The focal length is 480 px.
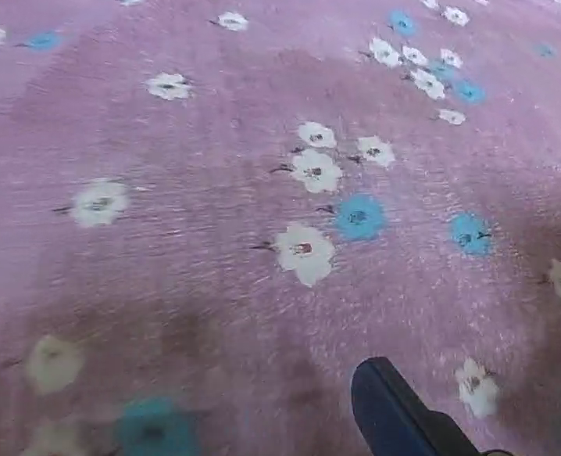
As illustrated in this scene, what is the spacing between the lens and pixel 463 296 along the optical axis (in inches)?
7.12

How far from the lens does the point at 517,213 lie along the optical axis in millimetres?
217

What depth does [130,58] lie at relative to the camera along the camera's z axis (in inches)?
9.57

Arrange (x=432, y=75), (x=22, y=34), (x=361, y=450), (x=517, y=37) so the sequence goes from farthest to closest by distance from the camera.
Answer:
(x=517, y=37)
(x=432, y=75)
(x=22, y=34)
(x=361, y=450)

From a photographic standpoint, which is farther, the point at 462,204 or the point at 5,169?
the point at 462,204

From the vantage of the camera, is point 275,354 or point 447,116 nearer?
point 275,354

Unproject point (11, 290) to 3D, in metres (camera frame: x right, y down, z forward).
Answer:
(-0.093, 0.023, 0.147)

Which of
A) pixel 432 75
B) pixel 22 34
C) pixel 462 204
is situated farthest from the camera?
pixel 432 75

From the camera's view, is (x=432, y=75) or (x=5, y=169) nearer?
(x=5, y=169)

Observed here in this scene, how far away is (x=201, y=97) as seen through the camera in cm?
23.0

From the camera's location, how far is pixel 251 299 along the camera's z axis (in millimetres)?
164

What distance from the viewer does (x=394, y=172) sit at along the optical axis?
219 millimetres

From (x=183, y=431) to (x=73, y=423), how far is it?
3.3 cm

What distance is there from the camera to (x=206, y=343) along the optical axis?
15.1 centimetres

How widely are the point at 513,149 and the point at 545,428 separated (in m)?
0.16

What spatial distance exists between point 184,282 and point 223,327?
0.02 metres

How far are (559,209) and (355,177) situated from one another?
121 mm

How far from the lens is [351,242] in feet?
0.62

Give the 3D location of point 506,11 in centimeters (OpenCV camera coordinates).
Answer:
(23.5, -20.3, 40.2)

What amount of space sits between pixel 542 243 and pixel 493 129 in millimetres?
82

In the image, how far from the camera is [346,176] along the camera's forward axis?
0.21 metres

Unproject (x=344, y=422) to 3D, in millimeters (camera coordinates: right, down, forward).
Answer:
(23, 60, 143)

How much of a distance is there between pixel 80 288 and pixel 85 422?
0.159 feet
